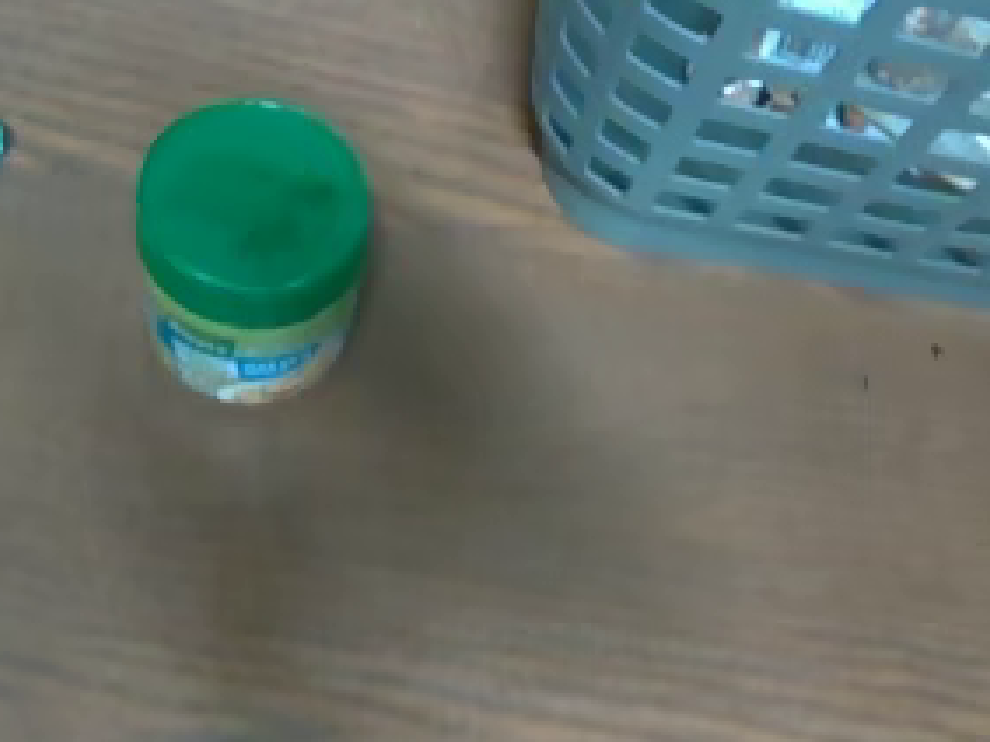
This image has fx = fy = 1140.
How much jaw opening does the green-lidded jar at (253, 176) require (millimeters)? 61 mm.
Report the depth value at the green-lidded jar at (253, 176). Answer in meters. 0.327 m.
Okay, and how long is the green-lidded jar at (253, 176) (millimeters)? 94 mm.
